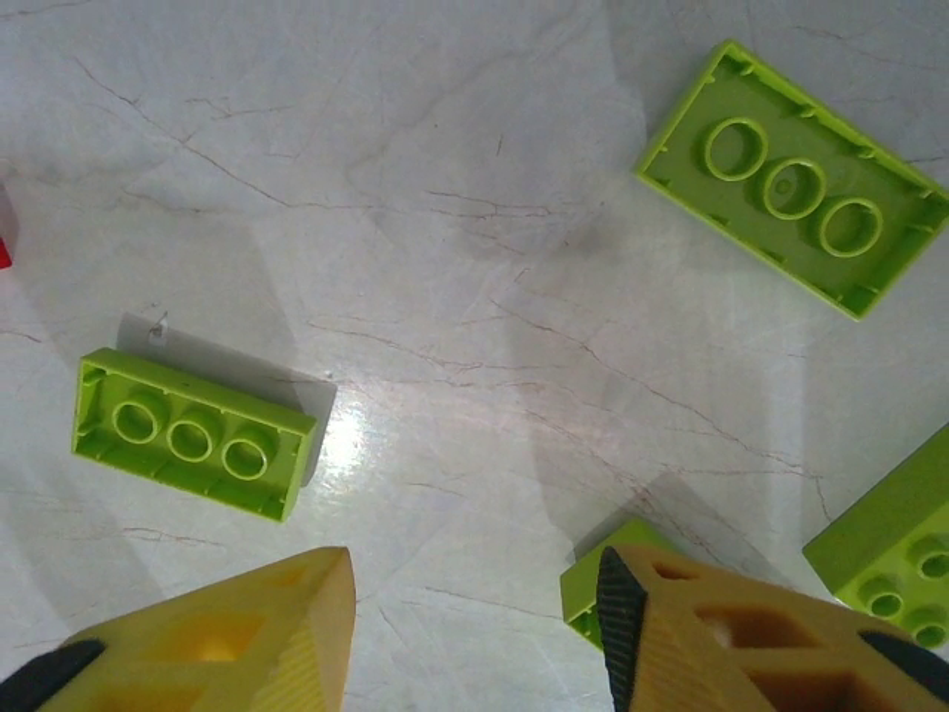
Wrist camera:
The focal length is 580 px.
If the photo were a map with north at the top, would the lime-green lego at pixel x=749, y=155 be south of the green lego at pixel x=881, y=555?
no
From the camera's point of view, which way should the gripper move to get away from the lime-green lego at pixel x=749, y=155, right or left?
left
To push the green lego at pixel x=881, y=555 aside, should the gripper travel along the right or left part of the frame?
right
